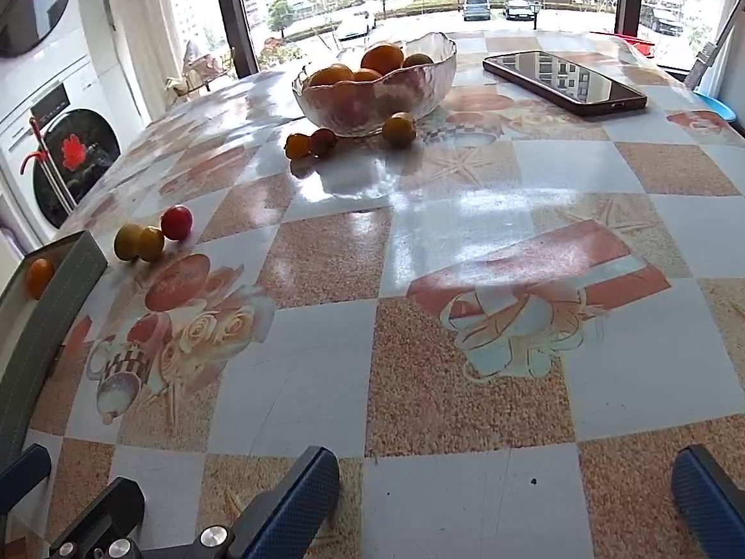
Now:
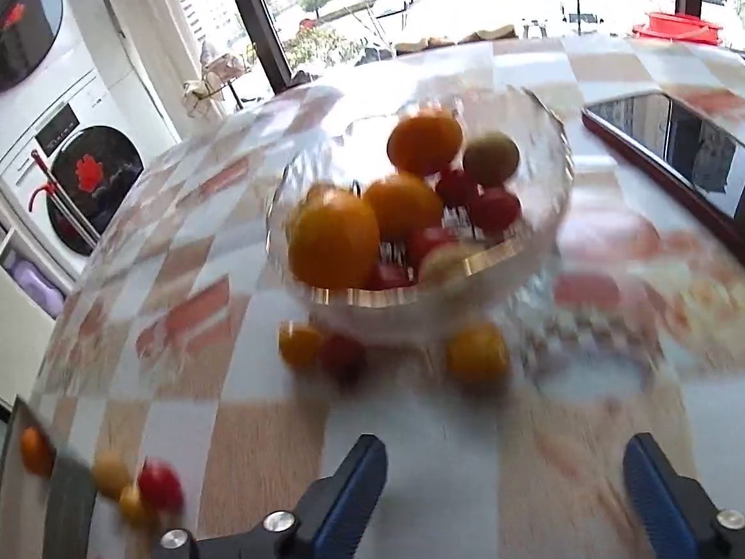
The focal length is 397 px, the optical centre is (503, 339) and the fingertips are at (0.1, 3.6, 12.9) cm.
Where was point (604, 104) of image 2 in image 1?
[498, 57]
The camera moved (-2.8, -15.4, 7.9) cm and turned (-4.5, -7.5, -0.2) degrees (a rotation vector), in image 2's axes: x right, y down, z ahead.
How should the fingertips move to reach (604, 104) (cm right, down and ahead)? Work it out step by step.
Match in image 1: (498, 57)
Lens distortion: too large to triangulate
Depth ≈ 22.0 cm
Right of the camera ≈ 6.6 cm
Down from the camera ≈ -15.4 cm
Offset = (right, down, depth) − fingertips = (6.6, -15.4, 22.0) − (0.1, 3.6, 12.9) = (6.5, -19.0, 9.1) cm
Is that point where the fingertips would close? no
